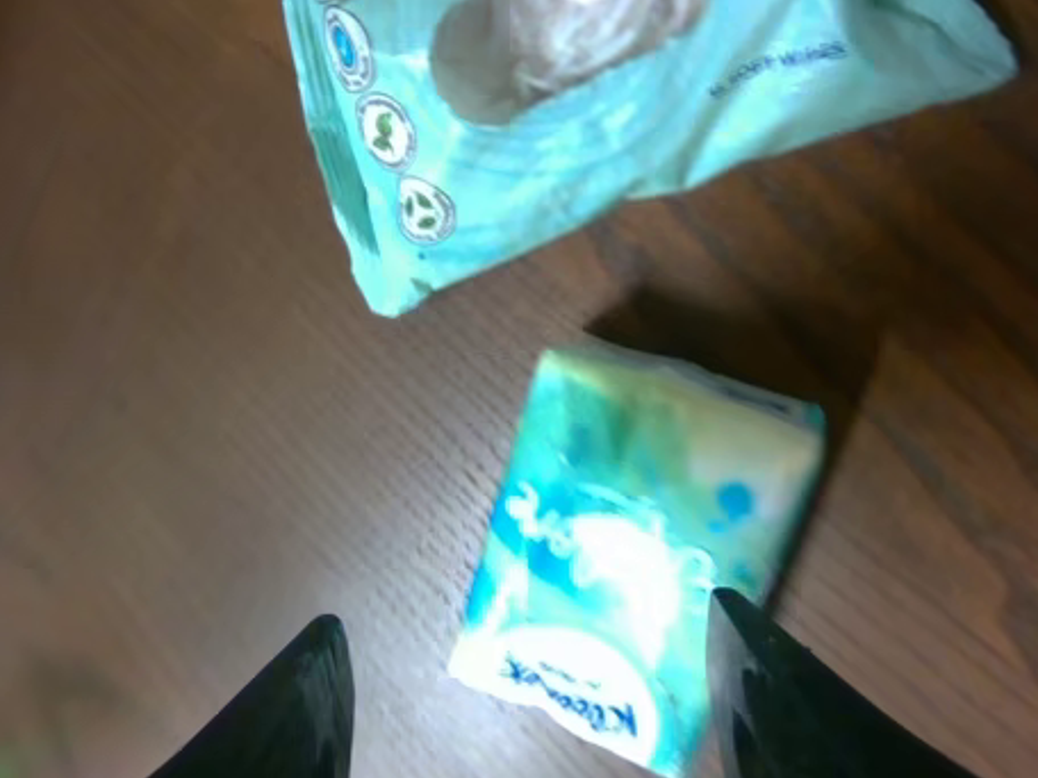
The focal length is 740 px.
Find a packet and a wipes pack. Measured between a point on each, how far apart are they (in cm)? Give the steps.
Packet: at (517, 108), depth: about 12.1 cm
Wipes pack: at (663, 462), depth: about 12.6 cm
Difference in the image plane: about 6.4 cm
Depth difference = 12.6 - 12.1 = 0.5 cm
Distance = sqrt(difference in the image plane^2 + depth difference^2) = sqrt(6.4^2 + 0.5^2) = 6.4 cm
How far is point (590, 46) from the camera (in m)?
0.115
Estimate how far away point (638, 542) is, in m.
0.130
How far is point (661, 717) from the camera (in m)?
0.134
